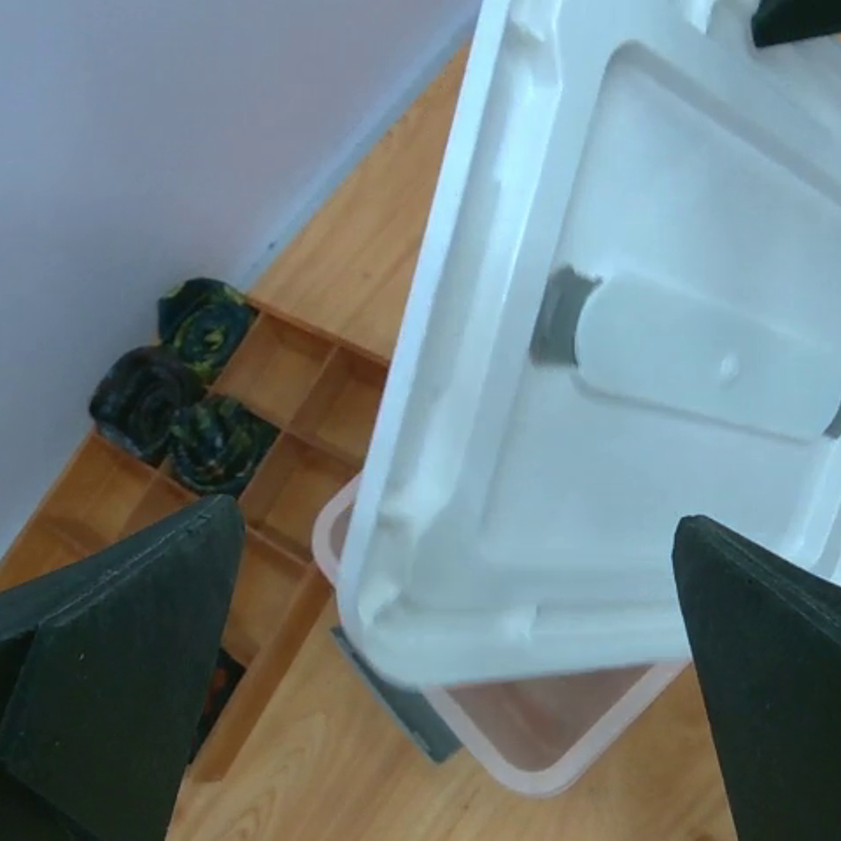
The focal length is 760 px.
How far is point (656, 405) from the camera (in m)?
0.26
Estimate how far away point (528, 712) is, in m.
0.48
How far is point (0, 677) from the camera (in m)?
0.07
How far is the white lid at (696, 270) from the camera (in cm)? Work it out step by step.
Actual size ≈ 20.4 cm
Opposite edges: (595, 668), (753, 52)
Size in the image = √((753 - 595)² + (668 - 52)²) = 636 px
Distance = focal length · actual size / size in the image = 760 · 20.4 / 636 = 24.4 cm
